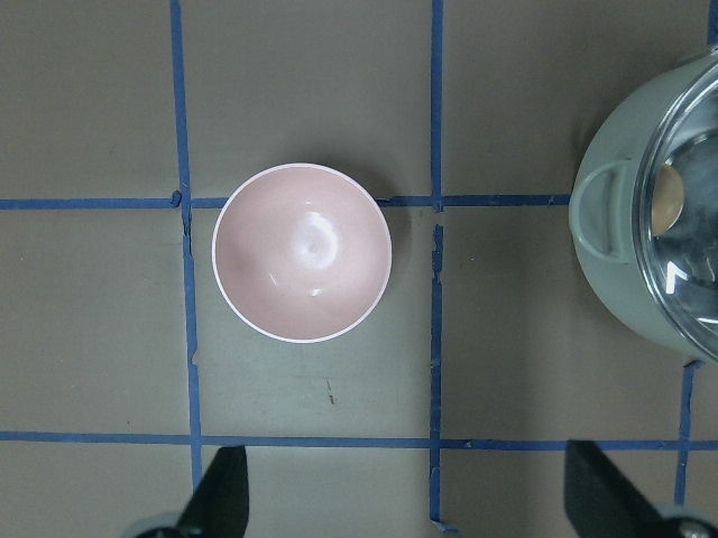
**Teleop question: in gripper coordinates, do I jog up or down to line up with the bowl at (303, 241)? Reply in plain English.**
Shift up.

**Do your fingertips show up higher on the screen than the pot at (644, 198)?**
No.

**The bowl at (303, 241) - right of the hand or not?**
No

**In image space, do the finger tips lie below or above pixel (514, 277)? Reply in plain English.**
The finger tips appear below pixel (514, 277) in the photo.

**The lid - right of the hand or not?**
Yes

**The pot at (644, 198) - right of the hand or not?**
Yes

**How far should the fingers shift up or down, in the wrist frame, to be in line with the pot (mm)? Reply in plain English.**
86 mm up.

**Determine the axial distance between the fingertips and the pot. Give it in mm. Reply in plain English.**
Something like 200 mm.

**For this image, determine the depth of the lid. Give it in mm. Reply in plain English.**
Close to 406 mm.

